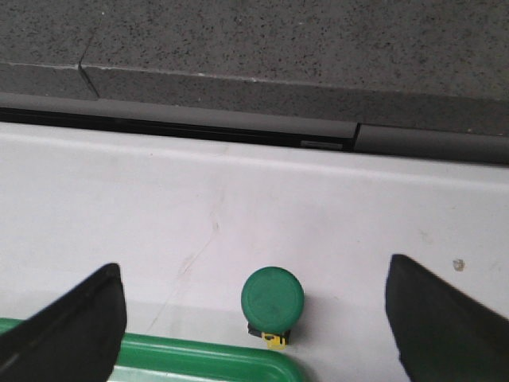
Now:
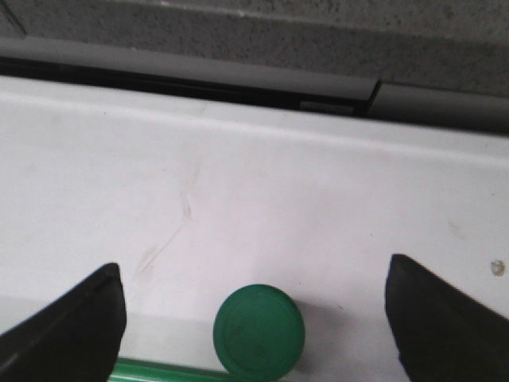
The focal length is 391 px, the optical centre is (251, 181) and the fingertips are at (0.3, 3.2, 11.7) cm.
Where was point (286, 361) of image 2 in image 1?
[292, 316]
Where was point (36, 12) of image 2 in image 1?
[110, 82]
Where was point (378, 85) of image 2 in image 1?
[359, 126]
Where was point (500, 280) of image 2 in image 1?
[461, 274]
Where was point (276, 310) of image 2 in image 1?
[284, 282]
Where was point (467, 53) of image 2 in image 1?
[413, 101]
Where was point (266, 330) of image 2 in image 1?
[277, 295]
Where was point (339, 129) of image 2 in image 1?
[332, 161]
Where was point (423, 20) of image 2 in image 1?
[380, 79]
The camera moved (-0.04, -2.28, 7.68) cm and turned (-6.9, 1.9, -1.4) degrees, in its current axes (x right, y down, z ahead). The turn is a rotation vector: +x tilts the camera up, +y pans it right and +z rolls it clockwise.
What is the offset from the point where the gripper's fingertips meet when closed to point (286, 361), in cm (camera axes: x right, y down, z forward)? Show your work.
Match in image 1: (292, 316)
Lens distortion: small
Without the rotation = (292, 316) rotated by (6.9, -1.9, 1.4) degrees = (275, 266)
Shift in y = 266 − 361 = -95 px
Pixels from centre = 266 − 181 = 85 px
Depth = (focal length × move down − pixels from centre × move ahead) ÷ shift = (391 × (-2.28) − 85 × 7.68) ÷ (-95) = (-891.48 − 652.8) ÷ (-95) = -1544.28 ÷ (-95) = 16.3 cm
Right of the camera = (x − centre x) × depth ÷ focal length = (286 − 251) × 16.3 ÷ 391 = 1.5 cm
Down from the camera = (y − centre y) × depth ÷ focal length = (361 − 181) × 16.3 ÷ 391 = 7.5 cm
Offset = (right, down, depth) − fingertips = (1.5, 7.5, 16.3) − (0.3, 3.2, 11.7) = (1.2, 4.3, 4.6) cm
Between the fingers? no
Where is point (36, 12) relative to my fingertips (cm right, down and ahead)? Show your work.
Match in image 1: (110, 82)
Lens distortion: small
Without the rotation = (110, 82) rotated by (6.9, -1.9, 1.4) degrees = (92, 25)
Shift in x = 92 − 36 = 56 px
Pixels from centre = 92 − 251 = -159 px
Depth = (focal length × move right − pixels from centre × move ahead) ÷ shift = (391 × (-0.04) − (-159) × 7.68) ÷ 56 = (-15.64 − (-1221.12)) ÷ 56 = 1205.48 ÷ 56 = 21.5 cm
Right of the camera ≈ -11.7 cm
Down from the camera ≈ -9.2 cm
Offset = (right, down, depth) − fingertips = (-11.7, -9.2, 21.5) − (0.3, 3.2, 11.7) = (-12.0, -12.4, 9.8) cm
Between the fingers? no
